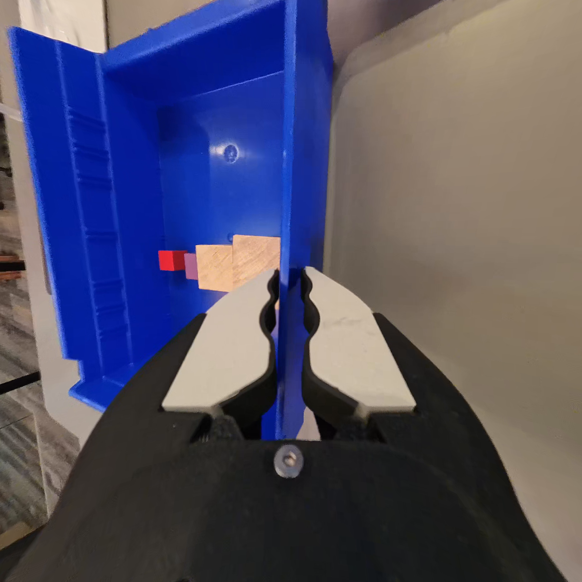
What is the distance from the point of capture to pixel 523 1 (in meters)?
0.14

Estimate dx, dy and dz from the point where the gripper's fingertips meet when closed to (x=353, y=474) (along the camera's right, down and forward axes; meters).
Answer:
(0.012, 0.046, -0.096)

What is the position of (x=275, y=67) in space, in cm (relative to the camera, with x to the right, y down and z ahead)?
(-1.2, -17.2, 18.8)

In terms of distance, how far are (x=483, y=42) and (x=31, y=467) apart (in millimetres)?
4322

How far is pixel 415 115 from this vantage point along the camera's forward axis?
0.543 ft

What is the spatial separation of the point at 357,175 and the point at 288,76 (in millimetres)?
94

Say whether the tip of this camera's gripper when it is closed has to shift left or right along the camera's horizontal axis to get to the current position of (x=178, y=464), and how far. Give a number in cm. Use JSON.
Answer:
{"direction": "left", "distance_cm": 2.2}

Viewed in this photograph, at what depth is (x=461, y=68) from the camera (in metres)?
0.15

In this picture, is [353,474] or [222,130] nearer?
[353,474]

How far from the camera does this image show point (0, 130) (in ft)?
5.74

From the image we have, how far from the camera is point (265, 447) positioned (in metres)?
0.05

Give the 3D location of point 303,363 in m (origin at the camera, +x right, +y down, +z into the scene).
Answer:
(0.004, 0.023, 0.076)

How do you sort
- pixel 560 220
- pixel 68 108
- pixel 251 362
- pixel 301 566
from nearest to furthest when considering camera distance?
pixel 301 566
pixel 251 362
pixel 560 220
pixel 68 108

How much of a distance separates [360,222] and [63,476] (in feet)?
11.58

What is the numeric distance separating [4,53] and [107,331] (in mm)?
452

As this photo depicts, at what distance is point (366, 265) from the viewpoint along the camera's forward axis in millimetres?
195

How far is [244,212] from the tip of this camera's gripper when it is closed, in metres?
0.11

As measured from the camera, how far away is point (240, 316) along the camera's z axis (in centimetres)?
9.2

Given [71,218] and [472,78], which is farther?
[71,218]

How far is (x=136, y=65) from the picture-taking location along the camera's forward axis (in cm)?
19.6

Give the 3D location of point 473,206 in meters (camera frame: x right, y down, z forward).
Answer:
(0.120, -0.056, 0.161)

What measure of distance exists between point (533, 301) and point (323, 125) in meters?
0.18

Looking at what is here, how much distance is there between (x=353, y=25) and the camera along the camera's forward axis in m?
0.17

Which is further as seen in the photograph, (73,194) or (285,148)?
(73,194)

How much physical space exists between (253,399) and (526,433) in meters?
0.21

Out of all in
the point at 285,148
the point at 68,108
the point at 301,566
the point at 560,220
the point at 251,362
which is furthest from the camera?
the point at 68,108

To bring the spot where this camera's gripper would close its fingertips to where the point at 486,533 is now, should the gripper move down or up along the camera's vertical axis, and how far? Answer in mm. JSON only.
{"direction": "down", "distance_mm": 51}
